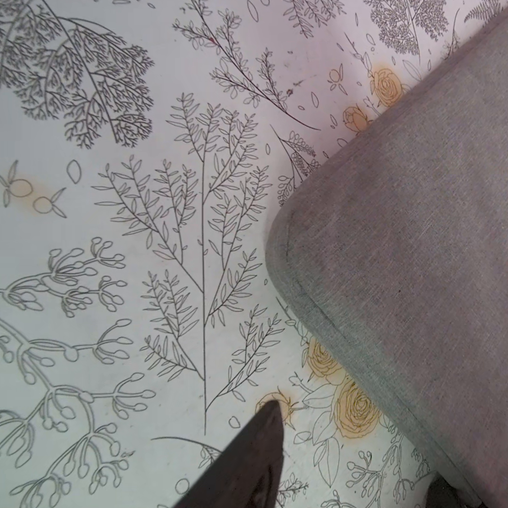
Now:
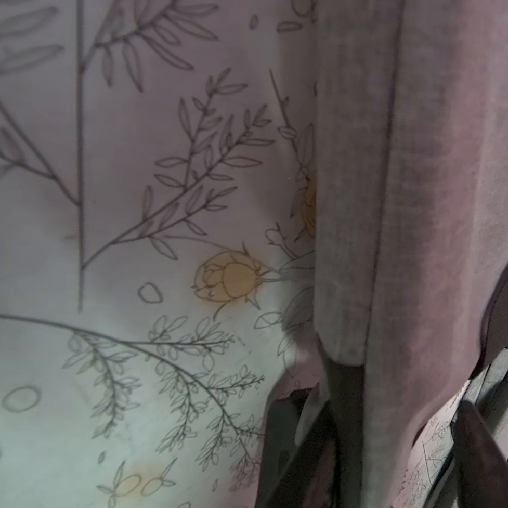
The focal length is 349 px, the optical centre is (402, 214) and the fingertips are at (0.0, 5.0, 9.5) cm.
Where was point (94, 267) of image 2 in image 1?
[210, 410]
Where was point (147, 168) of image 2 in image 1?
[228, 357]
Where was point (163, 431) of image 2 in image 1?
out of view
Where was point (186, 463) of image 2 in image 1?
out of view
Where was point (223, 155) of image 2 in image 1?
[261, 343]
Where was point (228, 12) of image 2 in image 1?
[254, 283]
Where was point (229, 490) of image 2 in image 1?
out of view
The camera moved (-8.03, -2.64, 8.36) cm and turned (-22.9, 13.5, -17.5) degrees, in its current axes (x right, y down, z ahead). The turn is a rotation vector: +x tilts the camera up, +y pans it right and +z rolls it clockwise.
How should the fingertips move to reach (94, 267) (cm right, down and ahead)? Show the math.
Same point in image 1: (210, 410)
Lens distortion: small, but non-square pixels can throw off triangulation
Depth ≈ 7.8 cm
Right of the camera = (x − centre x) × depth / focal length = (94 − 402) × 7.8 / 349 = -6.9 cm
Down from the camera = (y − centre y) × depth / focal length = (267 − 214) × 7.8 / 349 = 1.2 cm
From the fingertips = (right, down, depth) − fingertips = (-6.9, 1.2, 7.8) − (0.0, 5.0, 9.5) = (-6.9, -3.8, -1.7) cm
Between the fingers? no
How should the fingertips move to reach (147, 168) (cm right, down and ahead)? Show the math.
Same point in image 1: (228, 357)
Lens distortion: small
Without the rotation = (228, 357) rotated by (22.9, -13.5, 17.5) degrees = (104, 145)
Shift in x = 104 − 147 = -43 px
Pixels from centre = 104 − 402 = -298 px
Depth = (focal length × move right − pixels from centre × move ahead) / shift = (349 × (-8.03) − (-298) × 8.36) / (-43) = (-2802.47 − (-2491.28)) / (-43) = -311.19 / (-43) = 7.2 cm
Right of the camera = (x − centre x) × depth / focal length = (147 − 402) × 7.2 / 349 = -5.3 cm
Down from the camera = (y − centre y) × depth / focal length = (168 − 214) × 7.2 / 349 = -0.9 cm
From the fingertips = (right, down, depth) − fingertips = (-5.3, -0.9, 7.2) − (0.0, 5.0, 9.5) = (-5.3, -5.9, -2.3) cm
Between the fingers? no
